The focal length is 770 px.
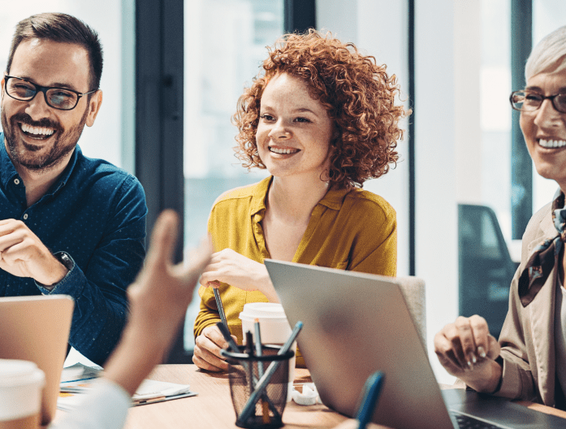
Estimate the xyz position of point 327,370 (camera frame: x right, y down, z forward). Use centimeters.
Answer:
(8, 28, 140)

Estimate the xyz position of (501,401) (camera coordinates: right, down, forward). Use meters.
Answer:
(0.45, 0.39, 1.61)

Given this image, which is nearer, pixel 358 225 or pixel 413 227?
pixel 358 225

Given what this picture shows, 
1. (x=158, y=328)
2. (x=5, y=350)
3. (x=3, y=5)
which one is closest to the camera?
(x=158, y=328)

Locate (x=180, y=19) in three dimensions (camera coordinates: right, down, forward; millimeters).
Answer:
(-438, -829, 3273)

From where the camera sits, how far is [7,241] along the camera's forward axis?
65.9 inches

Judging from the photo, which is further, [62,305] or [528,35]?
[528,35]

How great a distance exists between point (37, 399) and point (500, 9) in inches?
118

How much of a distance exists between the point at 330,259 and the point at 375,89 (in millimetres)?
610

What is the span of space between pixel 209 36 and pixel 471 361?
2213 mm

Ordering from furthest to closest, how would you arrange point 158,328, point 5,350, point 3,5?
point 3,5 → point 5,350 → point 158,328

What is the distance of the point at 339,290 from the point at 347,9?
246 cm

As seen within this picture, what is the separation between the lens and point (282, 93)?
234 centimetres

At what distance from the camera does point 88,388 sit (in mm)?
1506

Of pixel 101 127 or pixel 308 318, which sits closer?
pixel 308 318

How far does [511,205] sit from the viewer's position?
3.44 metres

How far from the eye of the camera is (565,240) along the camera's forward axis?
70.0 inches

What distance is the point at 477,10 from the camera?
3.51 metres

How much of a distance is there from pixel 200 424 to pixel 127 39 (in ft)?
7.37

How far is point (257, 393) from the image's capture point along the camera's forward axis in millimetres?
1292

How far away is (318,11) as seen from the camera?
362 cm

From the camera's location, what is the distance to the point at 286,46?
2448 mm

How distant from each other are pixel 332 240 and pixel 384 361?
1.02 meters
